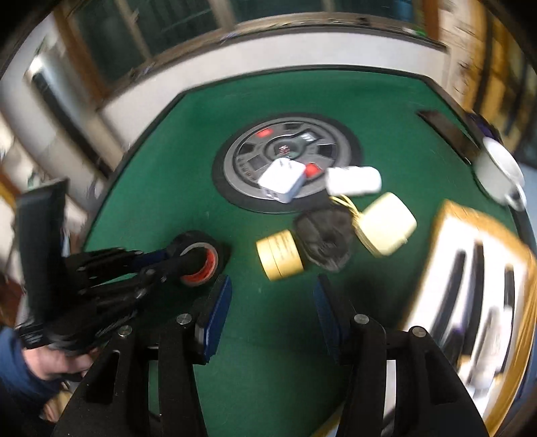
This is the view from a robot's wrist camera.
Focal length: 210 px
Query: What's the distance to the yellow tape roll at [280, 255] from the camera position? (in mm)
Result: Approximately 181 millimetres.
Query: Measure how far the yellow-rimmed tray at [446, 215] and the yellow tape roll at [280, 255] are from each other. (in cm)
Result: Approximately 19.1 centimetres.
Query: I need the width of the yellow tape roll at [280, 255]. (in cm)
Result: Approximately 3.4 centimetres.
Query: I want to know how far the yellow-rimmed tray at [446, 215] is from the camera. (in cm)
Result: Approximately 16.6 centimetres.
